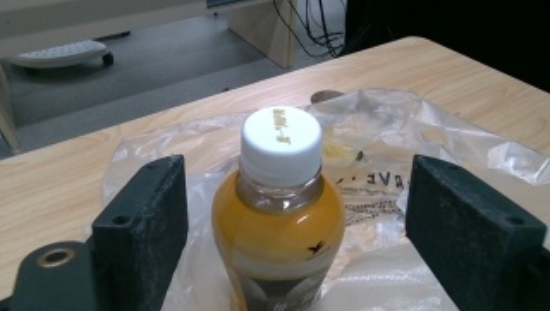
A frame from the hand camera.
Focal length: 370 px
Could you figure out which of the surface at 103,23 and the bottle at 279,219 is farther away? The surface at 103,23.
Could you figure out which of the surface at 45,4 and the surface at 268,7 is farther away? The surface at 268,7.
Could you figure out which of the surface at 365,18 and the surface at 55,234 is farther away? The surface at 365,18.
Next, the distance between the surface at 45,4 and the bottle at 279,219. Roughly 1.29 m.
Along the viewing direction, how far away is the surface at 117,85? Roughly 1.61 m.
How far from the camera would you say the surface at 275,60 is? Roughly 1.80 m.
